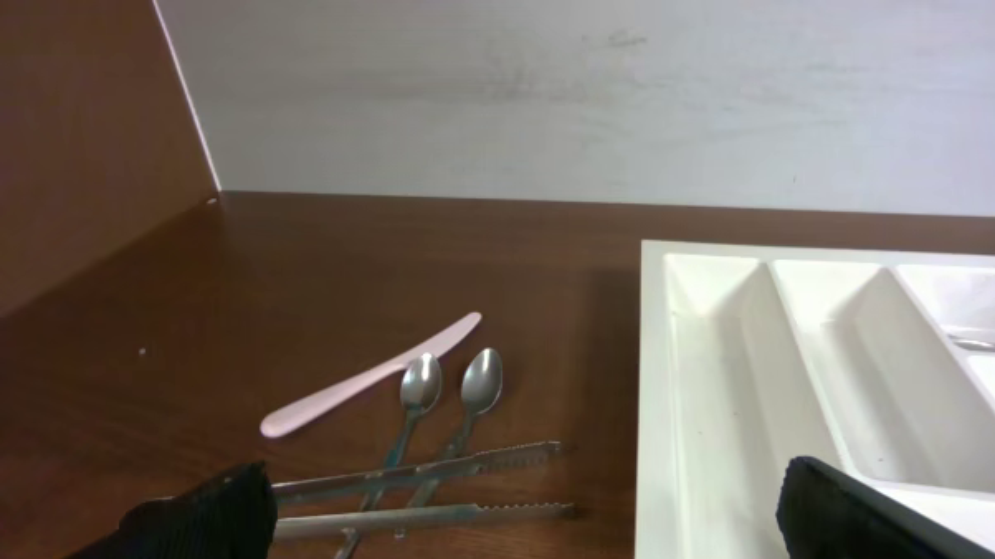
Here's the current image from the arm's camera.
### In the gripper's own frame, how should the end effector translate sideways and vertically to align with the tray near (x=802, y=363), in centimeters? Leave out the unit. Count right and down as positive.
(15.5, 9.4)

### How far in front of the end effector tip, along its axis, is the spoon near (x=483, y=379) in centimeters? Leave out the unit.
22.1

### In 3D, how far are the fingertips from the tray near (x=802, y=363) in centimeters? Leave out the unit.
26.0

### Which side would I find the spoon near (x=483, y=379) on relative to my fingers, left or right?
left

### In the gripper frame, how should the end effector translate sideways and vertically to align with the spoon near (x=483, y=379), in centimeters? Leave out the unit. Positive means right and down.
(-3.1, 12.9)

